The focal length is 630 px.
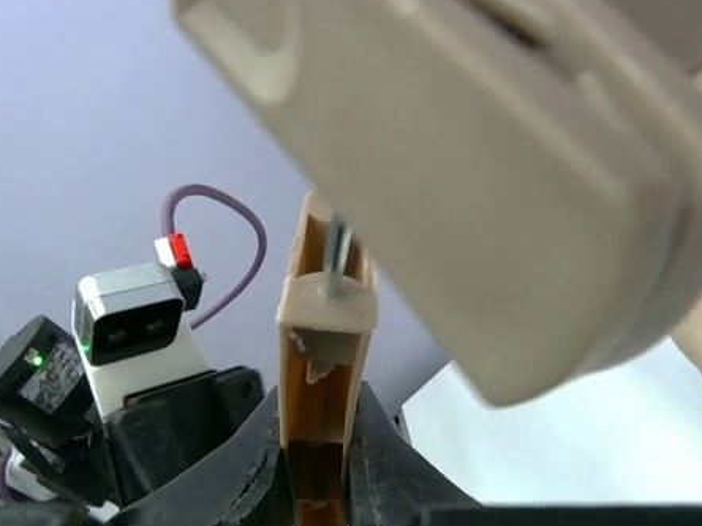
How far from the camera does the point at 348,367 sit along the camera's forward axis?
3.88 inches

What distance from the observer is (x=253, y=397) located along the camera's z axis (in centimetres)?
30.4

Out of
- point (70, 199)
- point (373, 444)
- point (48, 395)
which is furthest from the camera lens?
point (70, 199)

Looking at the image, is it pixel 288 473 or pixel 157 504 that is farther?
pixel 288 473

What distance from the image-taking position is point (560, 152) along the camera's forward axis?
0.171 ft

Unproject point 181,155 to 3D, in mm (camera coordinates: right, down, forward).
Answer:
(-180, -113, 672)

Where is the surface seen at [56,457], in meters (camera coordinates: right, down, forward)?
(-0.164, 0.108, 0.336)

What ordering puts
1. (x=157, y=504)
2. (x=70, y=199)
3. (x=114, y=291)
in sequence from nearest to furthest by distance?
(x=157, y=504), (x=114, y=291), (x=70, y=199)

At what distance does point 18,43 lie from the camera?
61.9 centimetres

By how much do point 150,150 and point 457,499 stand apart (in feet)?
2.122

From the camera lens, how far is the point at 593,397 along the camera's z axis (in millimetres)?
531

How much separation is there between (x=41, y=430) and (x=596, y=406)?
42.4cm

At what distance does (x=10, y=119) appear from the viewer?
643 millimetres

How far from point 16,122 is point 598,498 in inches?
25.46

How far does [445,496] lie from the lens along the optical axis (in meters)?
0.079

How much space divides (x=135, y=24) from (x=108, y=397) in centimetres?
45.9

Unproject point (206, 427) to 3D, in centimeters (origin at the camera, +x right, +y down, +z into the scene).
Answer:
(-6.7, 7.6, 28.4)

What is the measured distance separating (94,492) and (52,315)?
425 millimetres

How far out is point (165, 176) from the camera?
2.224ft

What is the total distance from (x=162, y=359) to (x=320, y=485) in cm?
20.6

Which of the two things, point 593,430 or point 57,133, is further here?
point 57,133

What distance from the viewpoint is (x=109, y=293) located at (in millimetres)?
276
